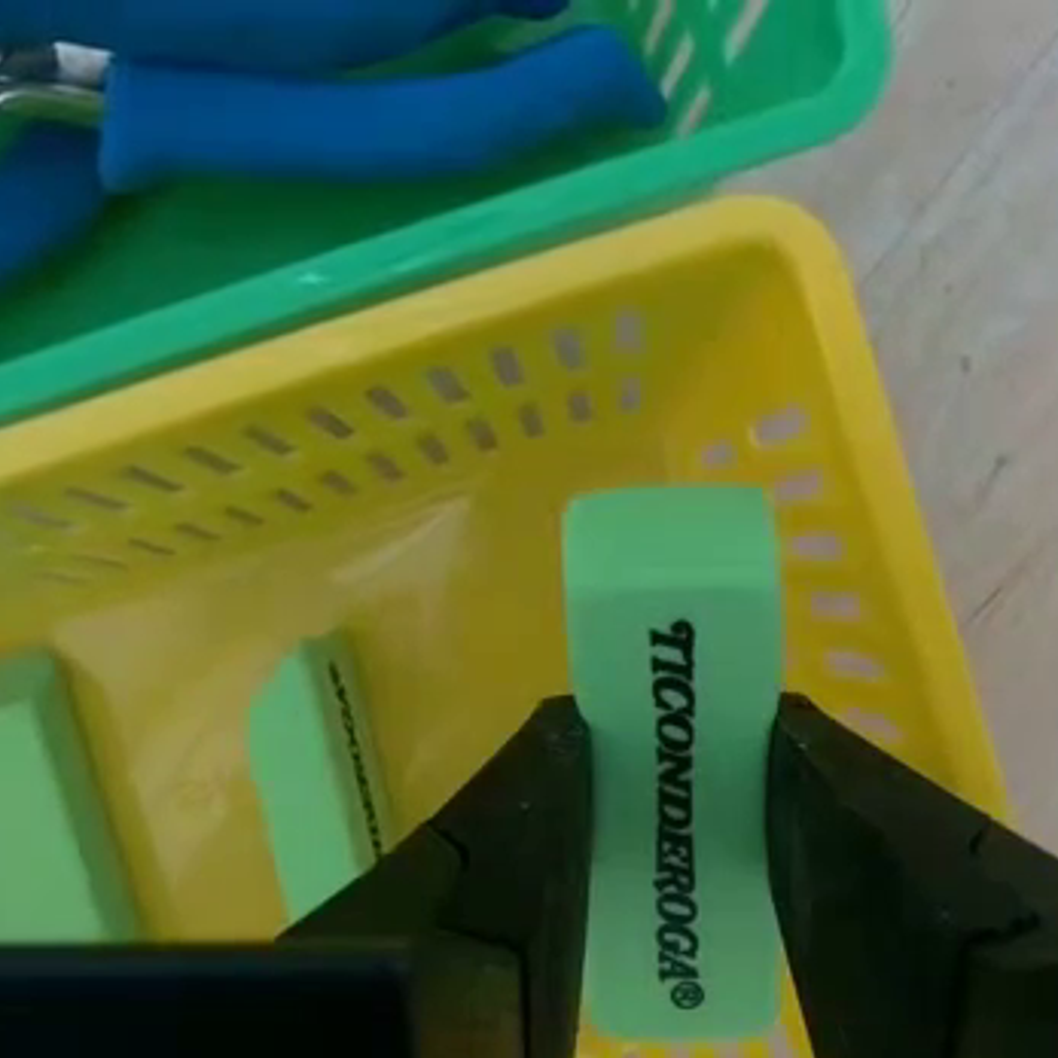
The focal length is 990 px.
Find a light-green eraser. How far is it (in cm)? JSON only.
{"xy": [666, 547], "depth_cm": 9.5}
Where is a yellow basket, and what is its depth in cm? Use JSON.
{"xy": [318, 486], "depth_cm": 13.5}
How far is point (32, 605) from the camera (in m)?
0.148
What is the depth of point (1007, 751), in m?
0.157
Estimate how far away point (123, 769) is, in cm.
15.6
